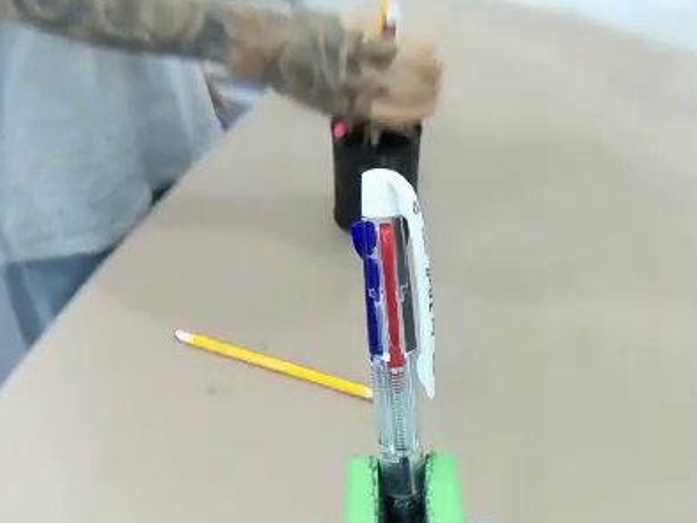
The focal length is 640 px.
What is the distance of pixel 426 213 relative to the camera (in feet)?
2.042

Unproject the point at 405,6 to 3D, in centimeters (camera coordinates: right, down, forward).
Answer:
(9.0, -42.6, 101.1)

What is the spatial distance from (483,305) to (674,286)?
0.638ft

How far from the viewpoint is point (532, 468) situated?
0.424 metres

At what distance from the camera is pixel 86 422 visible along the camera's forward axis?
454mm

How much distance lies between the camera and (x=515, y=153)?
0.699 meters

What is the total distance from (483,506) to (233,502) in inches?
6.71

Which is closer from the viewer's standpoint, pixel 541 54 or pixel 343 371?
pixel 343 371

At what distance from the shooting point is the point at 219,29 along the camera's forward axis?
48.9cm

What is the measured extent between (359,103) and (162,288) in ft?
0.765

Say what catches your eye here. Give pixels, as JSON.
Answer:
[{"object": "thin orange stick", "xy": [387, 13]}, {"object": "white-and-clear plastic pen", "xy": [396, 288]}]

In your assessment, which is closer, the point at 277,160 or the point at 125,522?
the point at 125,522

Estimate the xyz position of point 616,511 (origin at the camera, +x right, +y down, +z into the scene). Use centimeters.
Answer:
(18.6, 17.2, 39.6)

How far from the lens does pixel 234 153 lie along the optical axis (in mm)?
699

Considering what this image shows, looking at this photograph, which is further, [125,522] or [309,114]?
[309,114]

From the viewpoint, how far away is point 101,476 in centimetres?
42.2

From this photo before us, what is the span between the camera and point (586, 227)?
0.610 metres

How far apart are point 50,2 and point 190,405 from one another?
0.361 metres
